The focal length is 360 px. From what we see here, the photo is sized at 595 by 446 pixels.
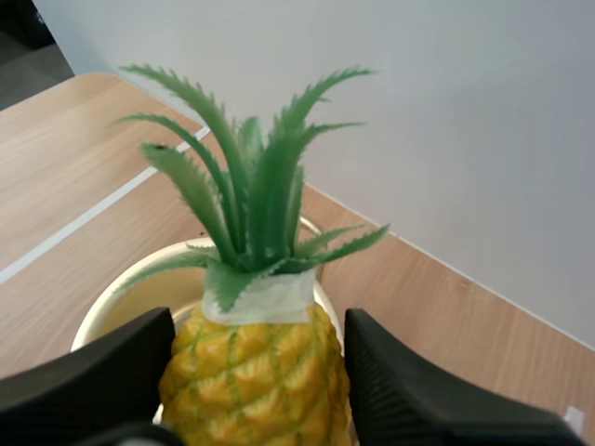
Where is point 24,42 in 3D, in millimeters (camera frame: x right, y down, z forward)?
(-1478, -992, 1921)

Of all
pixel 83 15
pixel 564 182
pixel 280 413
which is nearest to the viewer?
pixel 280 413

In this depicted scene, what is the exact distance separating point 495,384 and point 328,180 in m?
0.233

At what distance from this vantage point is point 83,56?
0.536 metres

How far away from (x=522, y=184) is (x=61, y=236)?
0.395m

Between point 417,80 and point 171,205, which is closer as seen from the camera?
point 417,80

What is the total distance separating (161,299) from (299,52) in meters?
0.213

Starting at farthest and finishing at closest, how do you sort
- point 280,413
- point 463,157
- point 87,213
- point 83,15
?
1. point 83,15
2. point 87,213
3. point 463,157
4. point 280,413

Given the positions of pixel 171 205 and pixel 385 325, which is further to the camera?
pixel 171 205

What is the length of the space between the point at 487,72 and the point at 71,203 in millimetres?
386

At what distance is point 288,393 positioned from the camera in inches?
3.52

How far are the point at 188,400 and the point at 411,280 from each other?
280mm

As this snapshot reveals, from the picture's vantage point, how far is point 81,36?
1.627ft

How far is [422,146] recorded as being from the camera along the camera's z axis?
0.273m

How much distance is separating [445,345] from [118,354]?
0.281m

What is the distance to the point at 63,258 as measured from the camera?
330mm

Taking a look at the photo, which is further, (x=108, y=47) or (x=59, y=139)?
(x=108, y=47)

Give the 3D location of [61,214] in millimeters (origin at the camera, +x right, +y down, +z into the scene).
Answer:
(-239, -13, 359)

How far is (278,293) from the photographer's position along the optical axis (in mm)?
100

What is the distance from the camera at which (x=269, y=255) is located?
10.0cm

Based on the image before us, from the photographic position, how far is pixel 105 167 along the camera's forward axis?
399 mm

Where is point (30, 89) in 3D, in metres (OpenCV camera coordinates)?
(-1.289, -0.657, 1.707)

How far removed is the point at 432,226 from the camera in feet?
1.066
